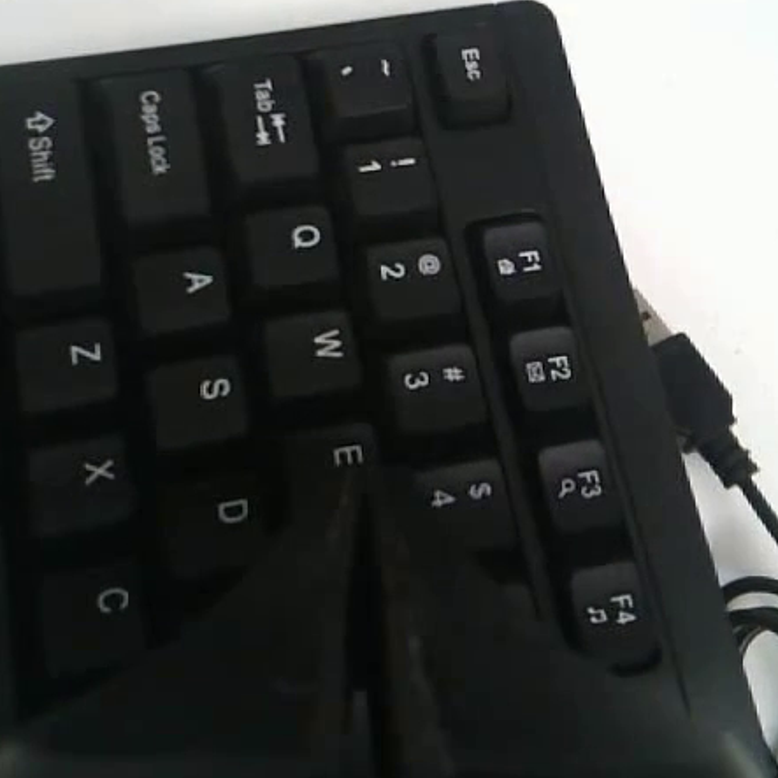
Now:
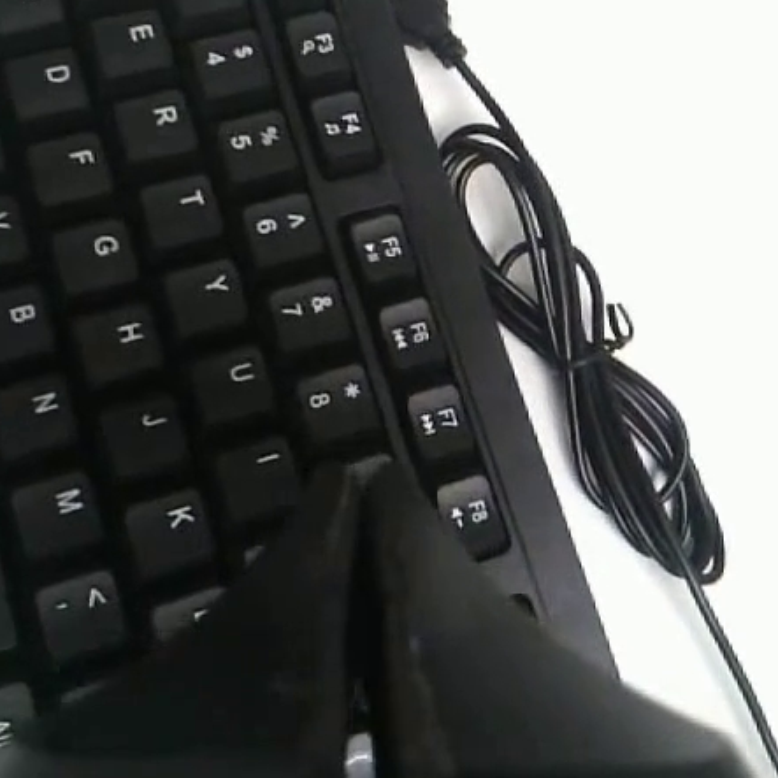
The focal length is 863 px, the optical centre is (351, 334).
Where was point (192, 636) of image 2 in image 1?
on the gripper
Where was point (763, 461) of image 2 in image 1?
out of view
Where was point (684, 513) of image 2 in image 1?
out of view
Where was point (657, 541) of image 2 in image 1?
out of view
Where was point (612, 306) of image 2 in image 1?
out of view
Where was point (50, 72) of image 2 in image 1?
[220, 508]
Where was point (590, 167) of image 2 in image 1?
out of view
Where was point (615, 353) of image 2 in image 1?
out of view
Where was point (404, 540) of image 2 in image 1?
on the gripper
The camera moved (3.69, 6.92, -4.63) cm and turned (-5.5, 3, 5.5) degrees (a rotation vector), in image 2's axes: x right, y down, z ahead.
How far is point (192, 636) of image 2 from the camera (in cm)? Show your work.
In image 1: it moves with the camera, so can't triangulate
Depth by eye ~ 7.4 cm
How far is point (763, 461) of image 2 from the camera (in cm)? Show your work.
In image 1: out of view, so can't triangulate
Depth by eye ~ 20.7 cm
